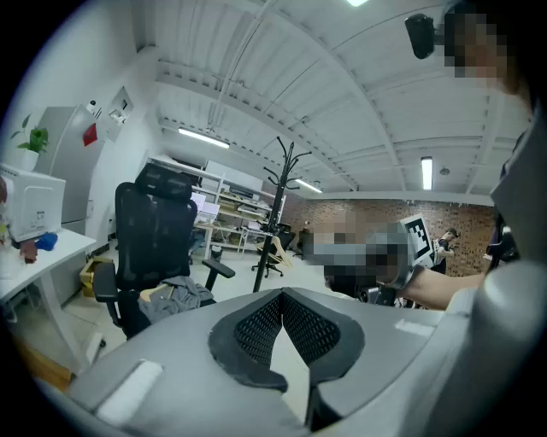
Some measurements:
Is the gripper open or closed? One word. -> Open
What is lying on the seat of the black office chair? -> a crumpled grey garment
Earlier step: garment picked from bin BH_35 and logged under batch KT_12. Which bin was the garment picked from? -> BH_35
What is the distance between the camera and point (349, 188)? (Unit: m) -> approximately 3.95 m
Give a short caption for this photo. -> Wrist view of a busy office workspace
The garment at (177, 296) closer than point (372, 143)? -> yes
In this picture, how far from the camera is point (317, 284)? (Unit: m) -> approximately 2.46 m
